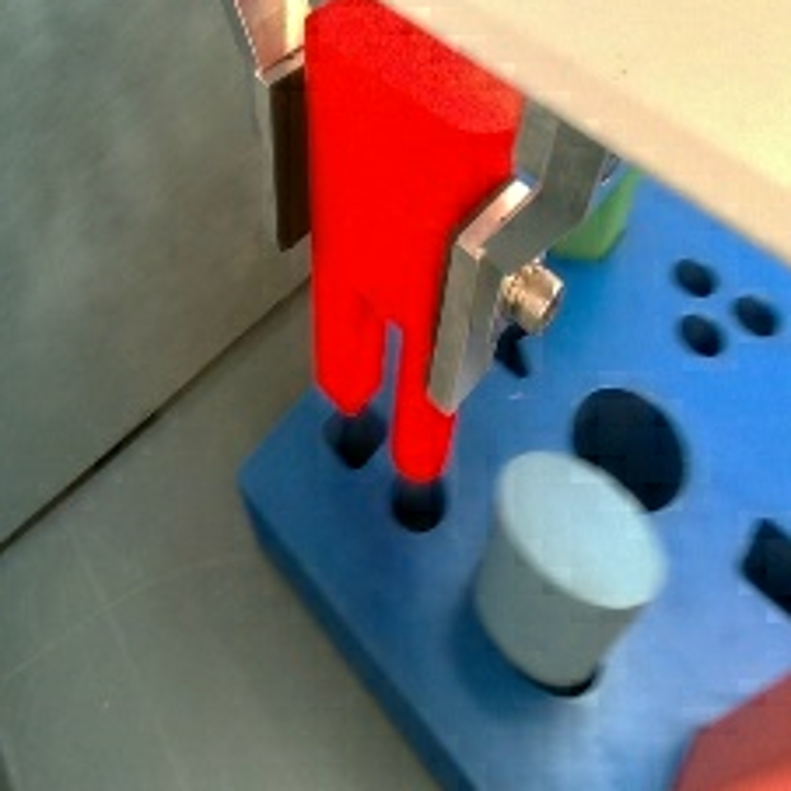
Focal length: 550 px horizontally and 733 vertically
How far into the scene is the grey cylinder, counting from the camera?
14 centimetres
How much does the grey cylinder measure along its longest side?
6 centimetres
